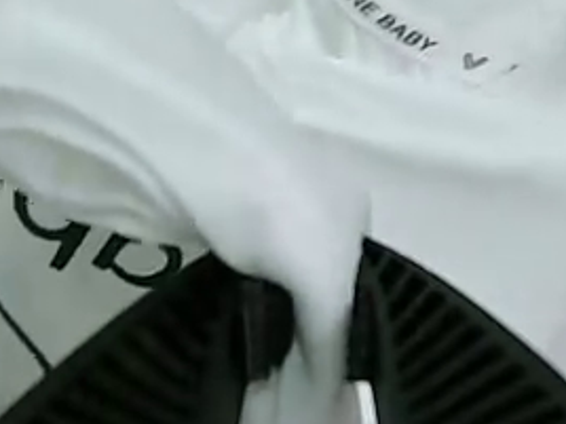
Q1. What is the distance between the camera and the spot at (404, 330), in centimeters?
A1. 11.0 centimeters, roughly.

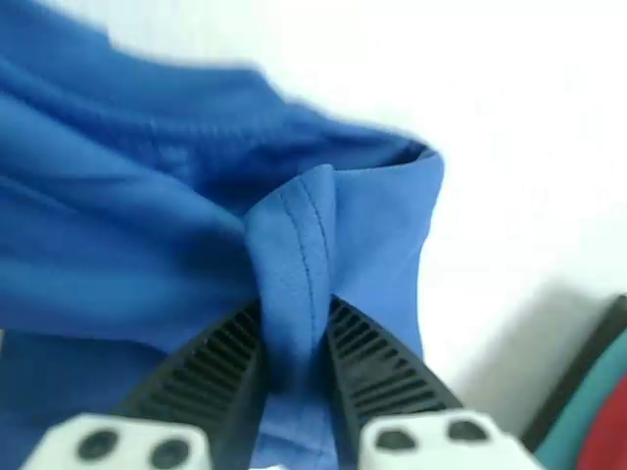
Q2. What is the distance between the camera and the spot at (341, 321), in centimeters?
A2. 11.7 centimeters, roughly.

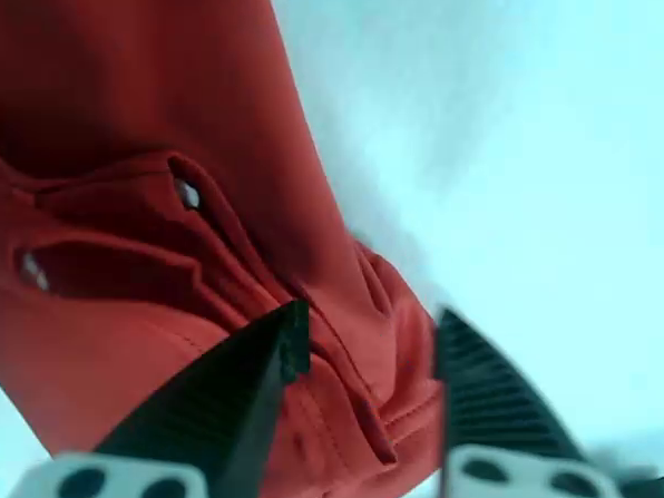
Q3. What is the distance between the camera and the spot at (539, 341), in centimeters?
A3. 16.5 centimeters, roughly.

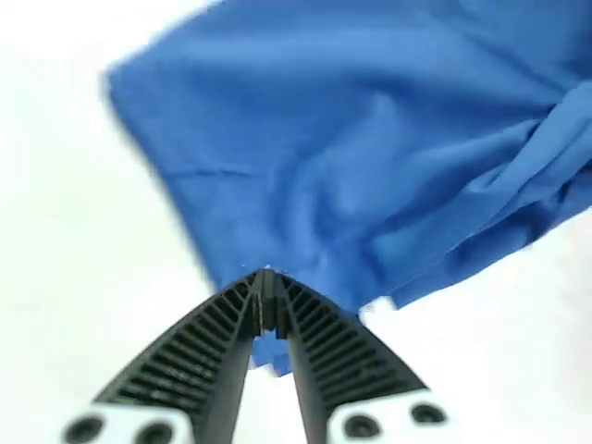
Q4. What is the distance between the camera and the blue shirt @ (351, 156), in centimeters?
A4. 18.8 centimeters, roughly.

